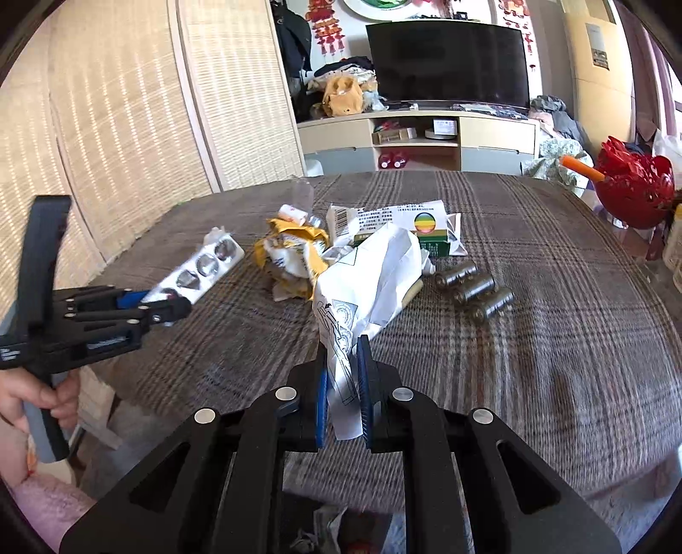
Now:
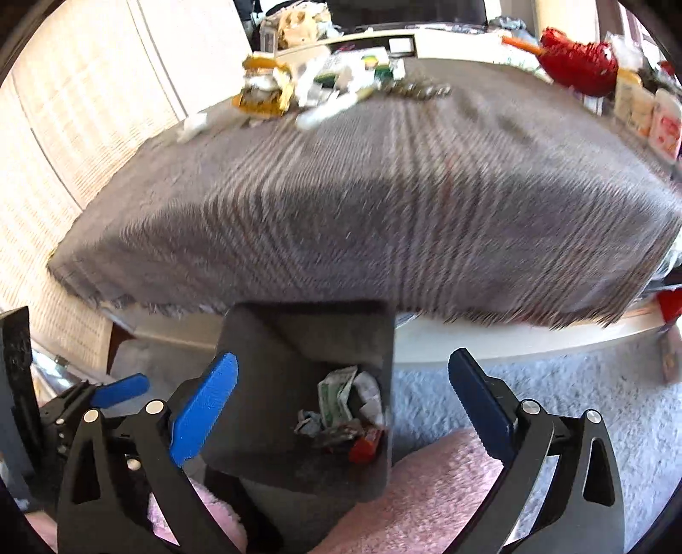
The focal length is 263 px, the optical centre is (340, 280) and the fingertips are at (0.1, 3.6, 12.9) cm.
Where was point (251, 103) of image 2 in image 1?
[276, 274]
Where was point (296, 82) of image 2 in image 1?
[331, 246]
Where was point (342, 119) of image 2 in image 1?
[380, 354]
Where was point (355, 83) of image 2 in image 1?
[401, 273]
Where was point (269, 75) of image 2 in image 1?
[298, 252]
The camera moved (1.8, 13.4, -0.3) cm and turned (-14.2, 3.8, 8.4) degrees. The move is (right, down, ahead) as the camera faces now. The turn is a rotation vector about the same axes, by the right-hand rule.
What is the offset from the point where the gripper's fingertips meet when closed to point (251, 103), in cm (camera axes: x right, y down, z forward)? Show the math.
In image 1: (276, 274)
Lens distortion: too large to triangulate
Depth by eye ≈ 21.9 cm
Right of the camera ≈ -9.4 cm
Down from the camera ≈ -18.6 cm
From the fingertips = (right, down, depth) - fingertips = (-9.4, -18.6, 21.9) - (0.1, 3.6, 12.9) = (-9.5, -22.2, 9.0) cm
Between the fingers? no
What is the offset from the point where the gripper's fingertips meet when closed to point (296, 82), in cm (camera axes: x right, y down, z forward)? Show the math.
In image 1: (331, 246)
Lens distortion: too large to triangulate
Depth by eye ≈ 21.0 cm
Right of the camera ≈ -4.6 cm
Down from the camera ≈ -20.3 cm
From the fingertips = (right, down, depth) - fingertips = (-4.6, -20.3, 21.0) - (0.1, 3.6, 12.9) = (-4.7, -23.9, 8.1) cm
Between the fingers? no
